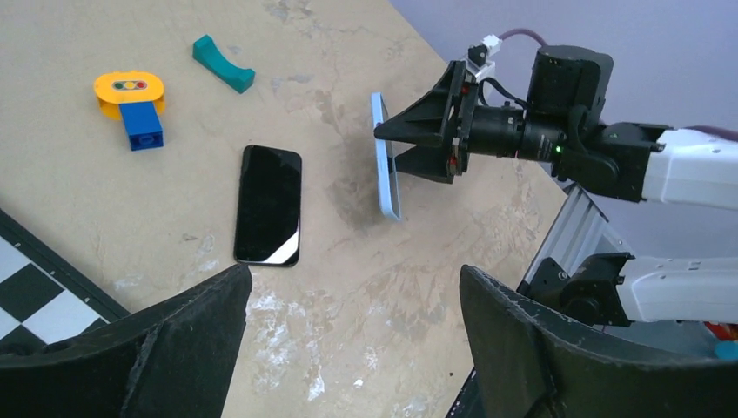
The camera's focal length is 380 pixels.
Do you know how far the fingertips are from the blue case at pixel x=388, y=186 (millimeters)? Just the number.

277

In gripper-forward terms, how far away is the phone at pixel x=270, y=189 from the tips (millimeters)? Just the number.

233

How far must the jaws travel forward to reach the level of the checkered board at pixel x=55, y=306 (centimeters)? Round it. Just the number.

6

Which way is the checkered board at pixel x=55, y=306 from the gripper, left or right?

left

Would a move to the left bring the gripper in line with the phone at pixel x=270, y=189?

Yes

